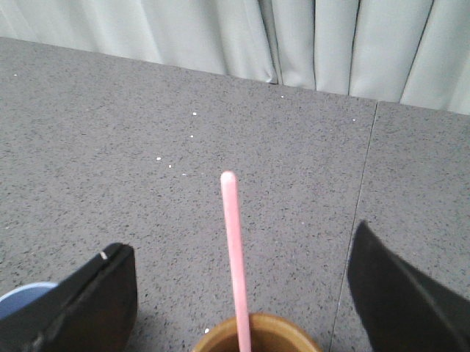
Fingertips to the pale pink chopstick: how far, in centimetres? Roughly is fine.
6 centimetres

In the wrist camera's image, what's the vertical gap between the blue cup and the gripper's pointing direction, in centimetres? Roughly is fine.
10 centimetres down

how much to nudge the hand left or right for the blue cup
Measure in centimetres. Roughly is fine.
15 centimetres to the left

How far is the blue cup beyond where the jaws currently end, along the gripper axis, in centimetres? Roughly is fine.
11 centimetres

